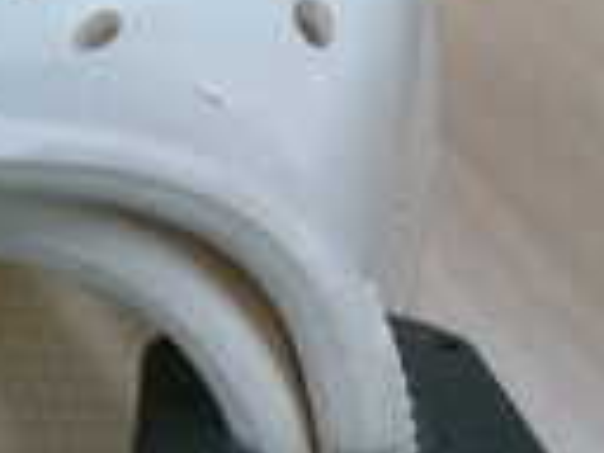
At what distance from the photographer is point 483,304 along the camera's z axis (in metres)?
0.243

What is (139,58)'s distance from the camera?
0.101m

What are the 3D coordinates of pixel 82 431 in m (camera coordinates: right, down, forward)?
(-0.038, 0.035, 0.170)

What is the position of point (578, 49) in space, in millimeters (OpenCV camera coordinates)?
(70, -44, 277)

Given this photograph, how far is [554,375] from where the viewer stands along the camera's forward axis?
0.767ft

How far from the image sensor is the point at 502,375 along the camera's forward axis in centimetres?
23.4

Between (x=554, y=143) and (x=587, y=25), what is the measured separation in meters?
0.037

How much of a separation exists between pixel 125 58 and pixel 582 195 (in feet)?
0.582

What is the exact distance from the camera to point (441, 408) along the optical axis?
8.8cm

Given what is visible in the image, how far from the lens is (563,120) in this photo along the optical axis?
26.7 centimetres

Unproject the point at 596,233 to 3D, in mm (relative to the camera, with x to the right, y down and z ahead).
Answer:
(69, 2, 251)

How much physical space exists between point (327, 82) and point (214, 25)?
0.043 feet

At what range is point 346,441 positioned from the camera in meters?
0.080

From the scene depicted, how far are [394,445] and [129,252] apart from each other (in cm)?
2.6

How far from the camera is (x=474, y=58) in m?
0.277

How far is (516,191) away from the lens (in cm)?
25.7
